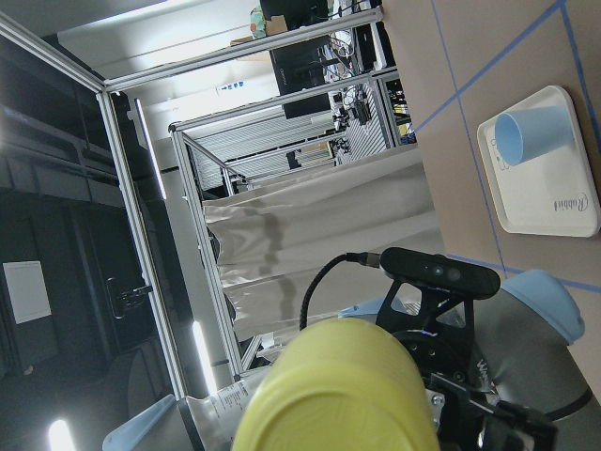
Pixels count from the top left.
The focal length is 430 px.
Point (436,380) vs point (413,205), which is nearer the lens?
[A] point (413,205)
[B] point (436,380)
B
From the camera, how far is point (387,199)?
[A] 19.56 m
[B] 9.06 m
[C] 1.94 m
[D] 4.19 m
C
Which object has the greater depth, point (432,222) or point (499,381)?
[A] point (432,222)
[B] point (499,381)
A
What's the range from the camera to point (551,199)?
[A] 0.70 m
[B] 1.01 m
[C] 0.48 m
A
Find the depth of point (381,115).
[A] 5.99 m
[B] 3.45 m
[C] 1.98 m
C
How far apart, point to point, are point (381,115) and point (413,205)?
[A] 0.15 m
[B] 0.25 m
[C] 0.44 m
C
